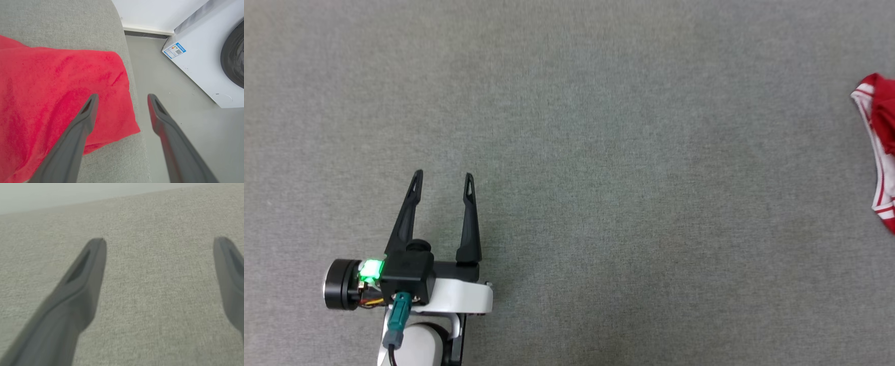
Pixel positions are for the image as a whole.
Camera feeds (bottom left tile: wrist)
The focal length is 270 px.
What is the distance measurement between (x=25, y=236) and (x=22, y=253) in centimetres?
3.6

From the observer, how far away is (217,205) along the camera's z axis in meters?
0.296

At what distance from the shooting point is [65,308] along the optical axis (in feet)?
0.274

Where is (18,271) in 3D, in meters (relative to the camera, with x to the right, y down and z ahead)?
(-0.094, -0.004, 0.274)

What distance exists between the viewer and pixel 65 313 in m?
0.083

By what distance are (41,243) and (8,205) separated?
12.60 inches

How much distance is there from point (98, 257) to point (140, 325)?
10.6cm

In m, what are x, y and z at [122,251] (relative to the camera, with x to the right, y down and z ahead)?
(0.001, -0.022, 0.262)

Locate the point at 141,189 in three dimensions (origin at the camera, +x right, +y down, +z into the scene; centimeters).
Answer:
(3.8, -16.8, 52.8)

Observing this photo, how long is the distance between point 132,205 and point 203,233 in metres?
0.119

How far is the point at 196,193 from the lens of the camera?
335mm

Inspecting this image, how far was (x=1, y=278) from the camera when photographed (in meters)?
0.270

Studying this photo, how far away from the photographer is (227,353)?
0.540 feet

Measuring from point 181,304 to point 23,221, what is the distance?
0.825 ft

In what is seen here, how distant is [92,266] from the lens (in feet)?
0.309

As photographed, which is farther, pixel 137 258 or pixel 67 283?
pixel 137 258

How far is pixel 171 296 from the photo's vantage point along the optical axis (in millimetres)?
206

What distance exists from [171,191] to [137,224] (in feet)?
0.322

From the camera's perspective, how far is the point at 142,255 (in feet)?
0.823
